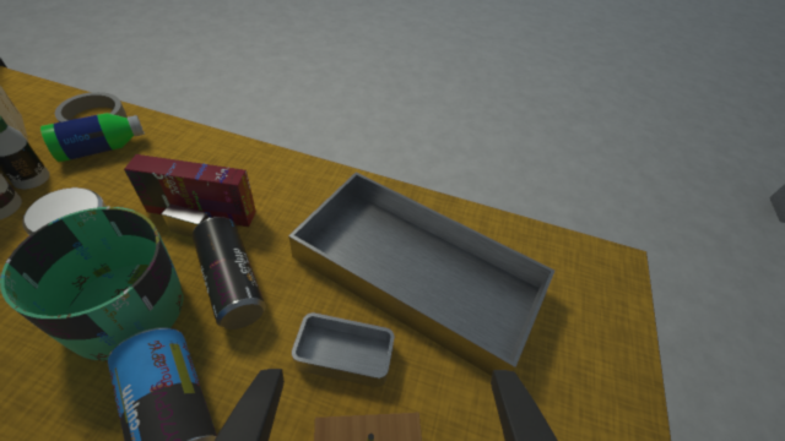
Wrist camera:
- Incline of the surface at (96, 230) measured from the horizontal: 89 degrees
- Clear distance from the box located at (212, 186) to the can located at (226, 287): 2.0 centimeters
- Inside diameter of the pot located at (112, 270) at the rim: 12.5 centimeters
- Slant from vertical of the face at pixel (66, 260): 3 degrees
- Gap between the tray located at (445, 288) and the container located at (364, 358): 2.9 centimeters
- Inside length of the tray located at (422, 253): 28.9 centimeters
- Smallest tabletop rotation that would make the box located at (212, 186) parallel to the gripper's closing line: 6 degrees
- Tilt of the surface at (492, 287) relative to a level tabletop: 0 degrees
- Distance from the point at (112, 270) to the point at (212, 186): 15.4 centimeters
